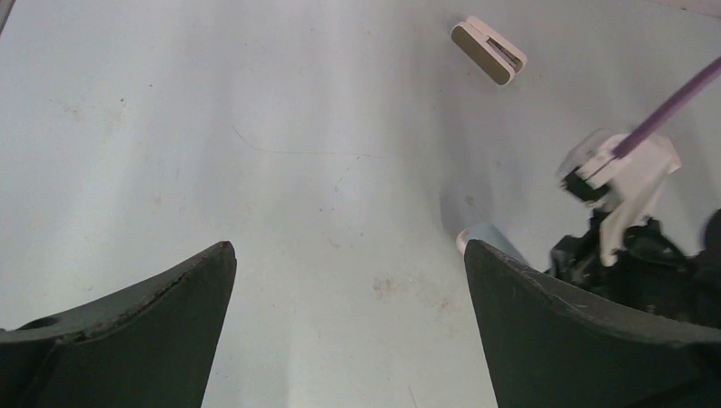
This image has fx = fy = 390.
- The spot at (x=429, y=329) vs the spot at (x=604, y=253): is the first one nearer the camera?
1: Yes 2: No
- 2
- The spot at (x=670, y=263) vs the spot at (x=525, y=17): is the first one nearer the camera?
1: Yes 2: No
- 1
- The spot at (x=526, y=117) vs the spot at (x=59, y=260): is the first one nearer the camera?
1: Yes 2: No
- 2
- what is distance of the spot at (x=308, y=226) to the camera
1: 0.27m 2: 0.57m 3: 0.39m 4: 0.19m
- 3
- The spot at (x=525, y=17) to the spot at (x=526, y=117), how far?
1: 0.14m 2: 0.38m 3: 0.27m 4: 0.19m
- 4
